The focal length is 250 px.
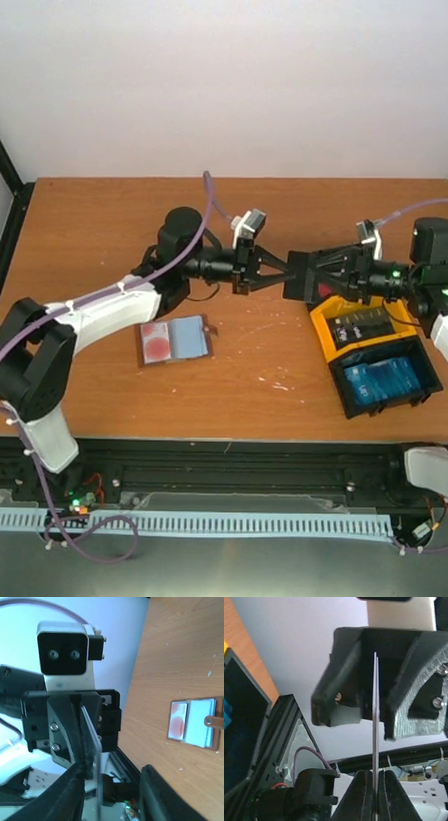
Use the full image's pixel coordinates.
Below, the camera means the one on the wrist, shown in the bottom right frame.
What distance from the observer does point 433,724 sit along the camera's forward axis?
148 mm

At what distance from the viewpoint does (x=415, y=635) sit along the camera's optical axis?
15.8 cm

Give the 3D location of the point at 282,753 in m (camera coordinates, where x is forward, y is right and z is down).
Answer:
(0.589, -0.119, 0.100)

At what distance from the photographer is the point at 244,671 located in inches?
15.07

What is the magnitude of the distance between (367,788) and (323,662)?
0.58 meters

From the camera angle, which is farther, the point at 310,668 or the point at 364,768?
the point at 364,768

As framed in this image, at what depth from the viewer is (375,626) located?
186 mm

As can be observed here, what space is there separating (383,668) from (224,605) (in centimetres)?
43.4

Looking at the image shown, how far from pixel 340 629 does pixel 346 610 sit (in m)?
0.42

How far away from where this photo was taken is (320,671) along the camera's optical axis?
65.6 cm

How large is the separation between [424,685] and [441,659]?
0.02 meters

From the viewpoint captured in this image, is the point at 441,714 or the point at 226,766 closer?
the point at 441,714

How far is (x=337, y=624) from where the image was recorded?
578 millimetres

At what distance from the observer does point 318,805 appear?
1.326 feet

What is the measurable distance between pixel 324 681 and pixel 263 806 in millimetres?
379

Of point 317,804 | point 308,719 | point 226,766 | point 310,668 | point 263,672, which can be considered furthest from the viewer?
point 308,719

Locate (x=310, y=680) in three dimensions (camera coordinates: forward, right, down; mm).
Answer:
(676, -66, -75)

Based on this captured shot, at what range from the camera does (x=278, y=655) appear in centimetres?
64.0

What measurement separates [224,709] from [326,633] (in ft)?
0.96

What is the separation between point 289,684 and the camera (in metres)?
0.69

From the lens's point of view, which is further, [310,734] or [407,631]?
[310,734]

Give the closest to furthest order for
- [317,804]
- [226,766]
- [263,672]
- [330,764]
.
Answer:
[226,766], [317,804], [263,672], [330,764]

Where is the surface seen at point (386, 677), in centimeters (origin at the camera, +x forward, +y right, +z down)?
(17.8, 3.6, -2.3)
